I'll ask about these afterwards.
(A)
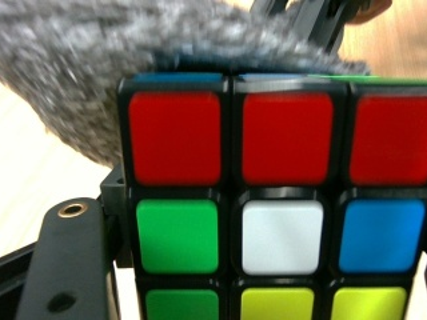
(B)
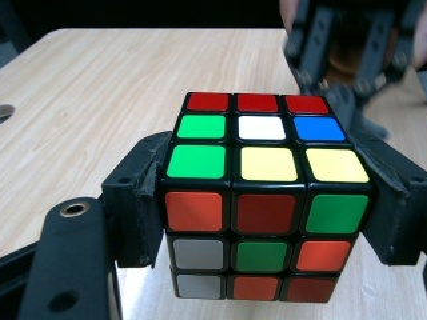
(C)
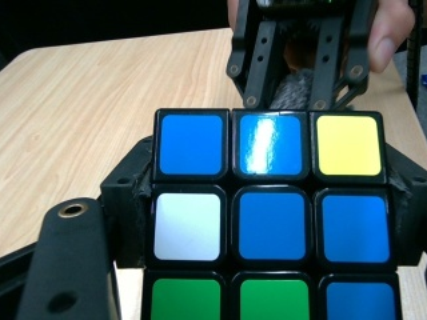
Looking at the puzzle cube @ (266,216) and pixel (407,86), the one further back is pixel (407,86).
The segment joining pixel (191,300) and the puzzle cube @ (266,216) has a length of 27 mm.
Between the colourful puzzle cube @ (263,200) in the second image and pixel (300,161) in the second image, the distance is 16 mm.
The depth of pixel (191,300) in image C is 71 mm.
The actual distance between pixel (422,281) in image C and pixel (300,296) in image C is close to 158 mm.
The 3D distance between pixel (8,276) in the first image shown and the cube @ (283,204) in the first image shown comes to 64 mm.
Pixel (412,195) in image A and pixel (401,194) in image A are 3 mm apart.
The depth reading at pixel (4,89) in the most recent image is 473 mm.
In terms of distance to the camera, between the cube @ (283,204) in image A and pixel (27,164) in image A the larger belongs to pixel (27,164) in image A.
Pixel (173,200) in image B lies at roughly 81 mm from the camera.
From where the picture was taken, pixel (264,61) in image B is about 399 mm away.
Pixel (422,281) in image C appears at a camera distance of 170 mm.
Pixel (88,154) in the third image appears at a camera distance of 327 mm.
